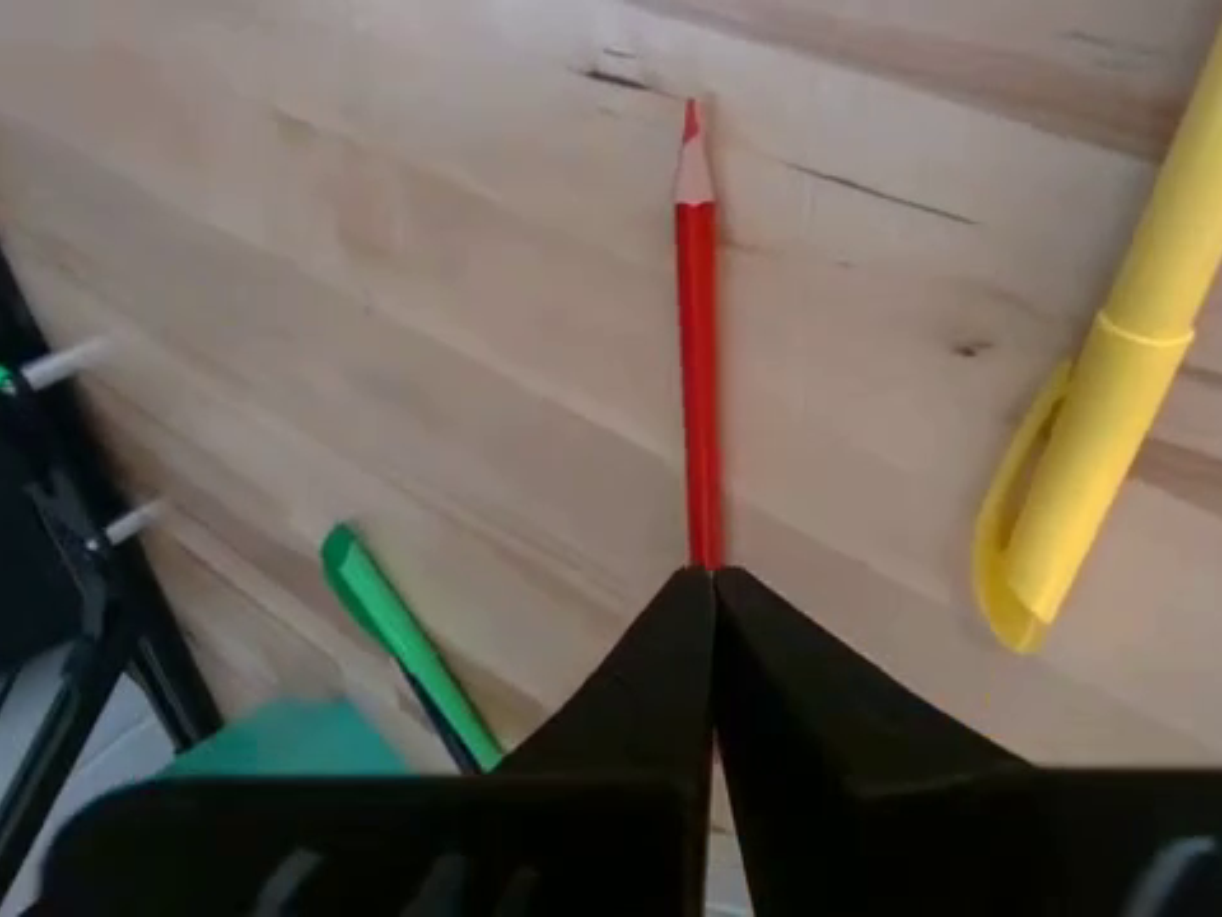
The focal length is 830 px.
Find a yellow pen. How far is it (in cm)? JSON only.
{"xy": [1101, 396], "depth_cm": 11.6}
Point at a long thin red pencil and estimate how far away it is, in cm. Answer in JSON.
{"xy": [693, 182], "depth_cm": 13.8}
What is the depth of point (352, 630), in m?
0.358
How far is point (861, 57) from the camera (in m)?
0.117
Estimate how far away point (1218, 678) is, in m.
0.136
